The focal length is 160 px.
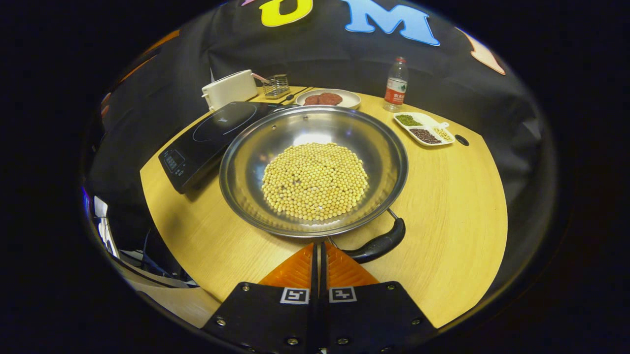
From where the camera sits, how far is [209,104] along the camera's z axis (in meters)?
0.450

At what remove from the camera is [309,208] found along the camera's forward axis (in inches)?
8.55

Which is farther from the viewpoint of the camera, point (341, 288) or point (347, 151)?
point (347, 151)

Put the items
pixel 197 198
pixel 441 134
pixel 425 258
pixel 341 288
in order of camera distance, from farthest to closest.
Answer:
pixel 441 134, pixel 197 198, pixel 425 258, pixel 341 288

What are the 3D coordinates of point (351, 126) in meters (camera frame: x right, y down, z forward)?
(0.065, -0.105, 0.268)

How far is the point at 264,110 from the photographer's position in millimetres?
370

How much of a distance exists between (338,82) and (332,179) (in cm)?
53.5

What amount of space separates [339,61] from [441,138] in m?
0.480

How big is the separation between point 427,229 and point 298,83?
0.757 m

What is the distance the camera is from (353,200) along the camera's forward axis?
218 millimetres

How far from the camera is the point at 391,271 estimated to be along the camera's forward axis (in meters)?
0.154

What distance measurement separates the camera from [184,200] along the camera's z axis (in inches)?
9.74

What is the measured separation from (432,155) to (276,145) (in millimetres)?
339

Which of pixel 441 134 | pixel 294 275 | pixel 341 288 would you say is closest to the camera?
pixel 341 288

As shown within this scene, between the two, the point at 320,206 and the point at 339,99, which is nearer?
the point at 320,206

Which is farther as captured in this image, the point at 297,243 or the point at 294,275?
the point at 297,243

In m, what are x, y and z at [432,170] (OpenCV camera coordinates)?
(0.238, -0.018, 0.258)

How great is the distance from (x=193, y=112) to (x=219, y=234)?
3.778 ft

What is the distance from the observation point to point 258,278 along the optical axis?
160 millimetres

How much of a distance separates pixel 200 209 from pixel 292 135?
24.1 centimetres

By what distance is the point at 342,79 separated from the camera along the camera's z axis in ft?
1.685

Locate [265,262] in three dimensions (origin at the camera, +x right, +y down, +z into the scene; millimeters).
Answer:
(-67, 131, 177)

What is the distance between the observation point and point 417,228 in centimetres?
18.9
